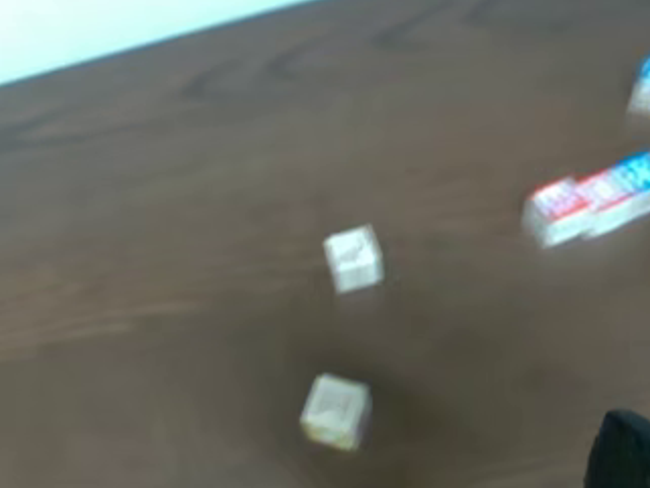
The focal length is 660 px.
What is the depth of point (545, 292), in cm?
44.4
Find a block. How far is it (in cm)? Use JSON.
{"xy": [555, 211], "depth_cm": 44.8}
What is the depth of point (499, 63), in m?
0.59
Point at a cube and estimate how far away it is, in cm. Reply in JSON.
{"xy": [337, 412], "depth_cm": 38.7}
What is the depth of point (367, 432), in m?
0.41
